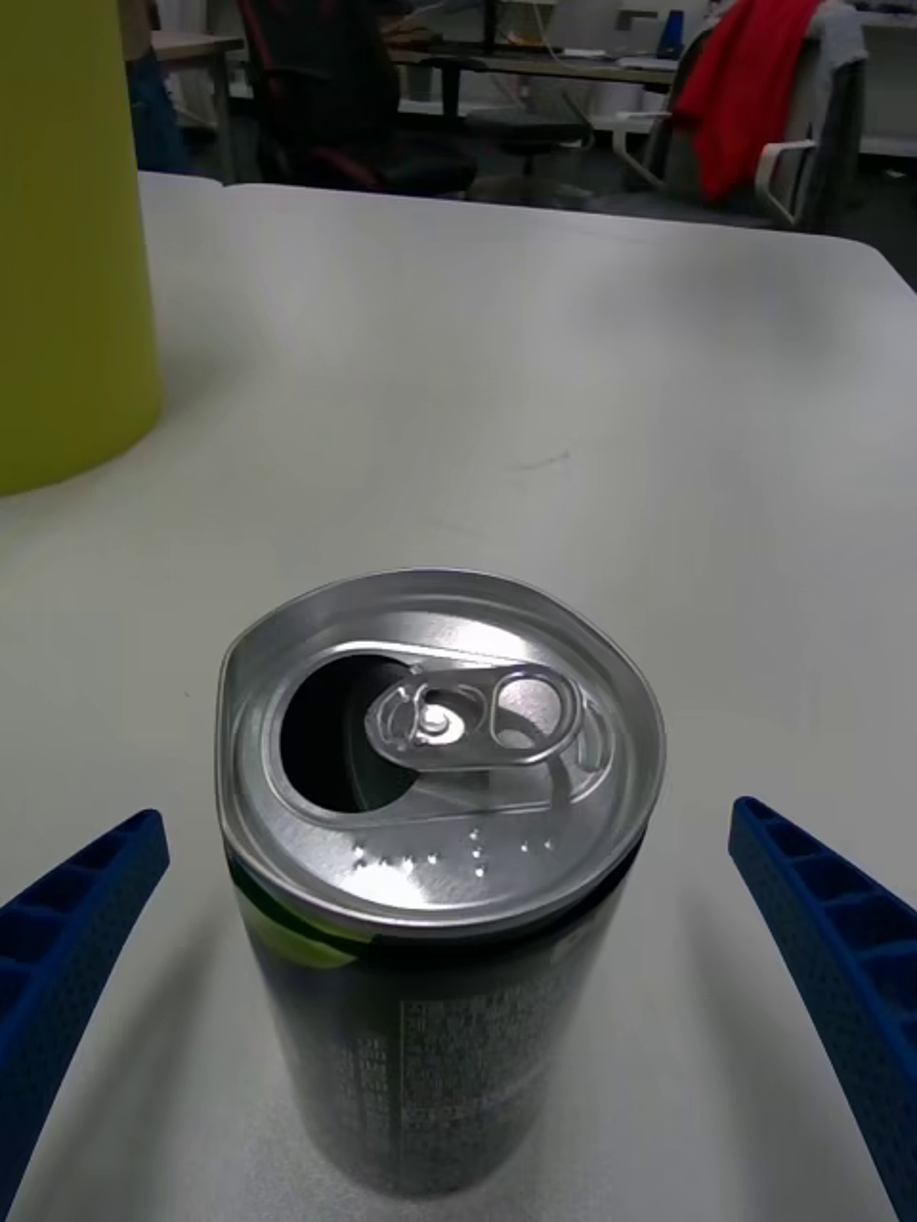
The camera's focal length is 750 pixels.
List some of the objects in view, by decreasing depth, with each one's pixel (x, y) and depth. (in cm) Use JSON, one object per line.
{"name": "gray office chair", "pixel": [524, 134], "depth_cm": 340.3}
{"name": "wooden desk", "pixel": [518, 62], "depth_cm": 275.2}
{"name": "red jacket", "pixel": [736, 96], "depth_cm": 231.7}
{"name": "gray office chair", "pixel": [803, 180], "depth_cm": 228.0}
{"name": "wooden desk", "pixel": [174, 50], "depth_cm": 224.6}
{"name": "black office chair", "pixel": [325, 92], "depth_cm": 220.8}
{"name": "yellow-green cylinder", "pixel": [81, 380], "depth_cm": 30.0}
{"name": "black aluminum can", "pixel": [438, 791], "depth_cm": 8.1}

